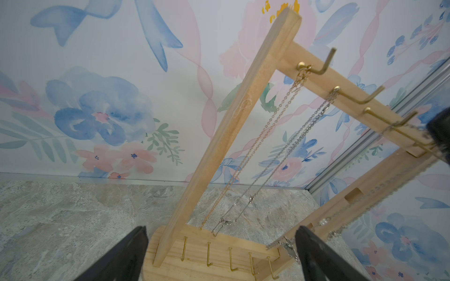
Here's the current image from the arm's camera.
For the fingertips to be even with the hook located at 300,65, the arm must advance 7.3 centimetres.
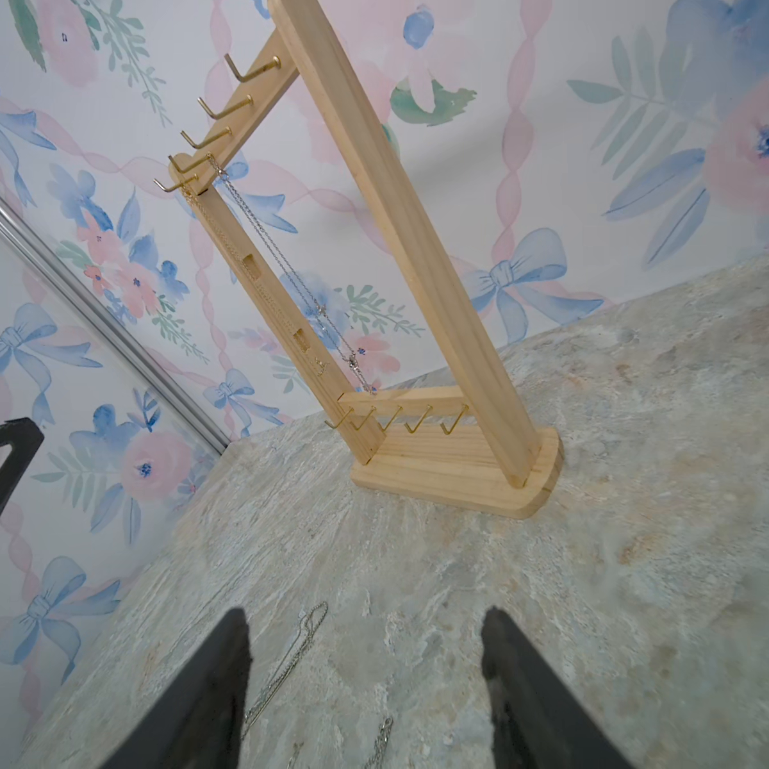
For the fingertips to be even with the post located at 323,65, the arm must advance 23.3 centimetres.
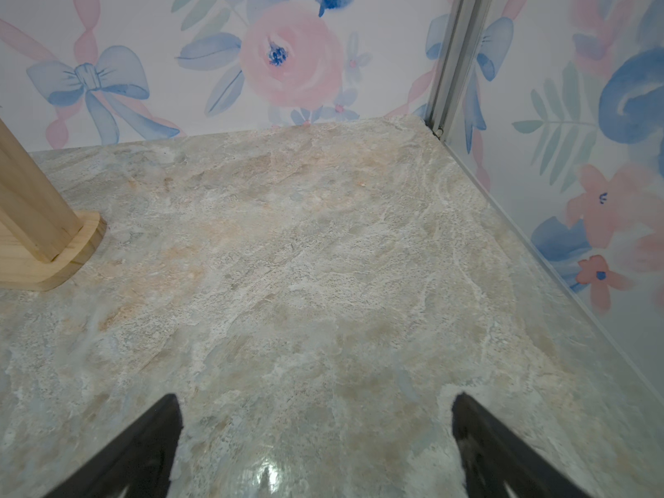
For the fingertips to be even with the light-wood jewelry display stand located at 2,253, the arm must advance 17.0 centimetres.
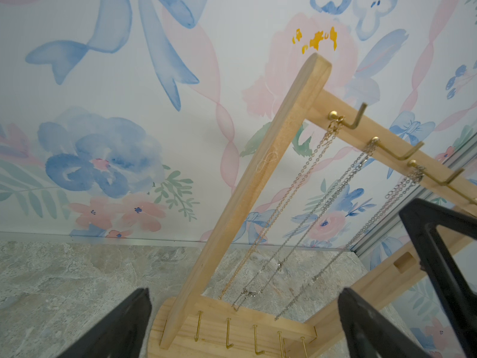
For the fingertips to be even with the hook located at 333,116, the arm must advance 8.2 centimetres.
